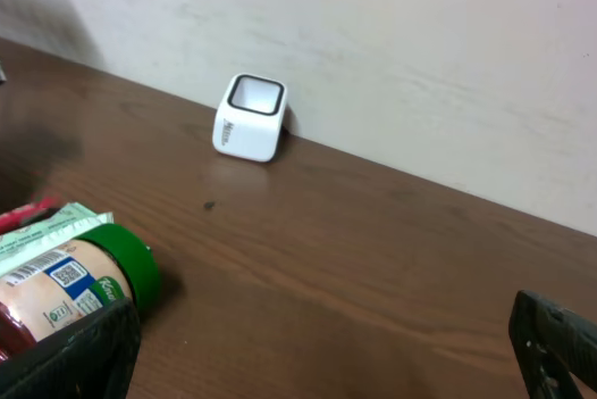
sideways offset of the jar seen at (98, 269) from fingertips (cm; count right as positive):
-13.3
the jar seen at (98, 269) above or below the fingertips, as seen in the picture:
above
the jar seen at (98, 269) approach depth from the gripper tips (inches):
4.3
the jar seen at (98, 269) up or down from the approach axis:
down
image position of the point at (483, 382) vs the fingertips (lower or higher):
lower
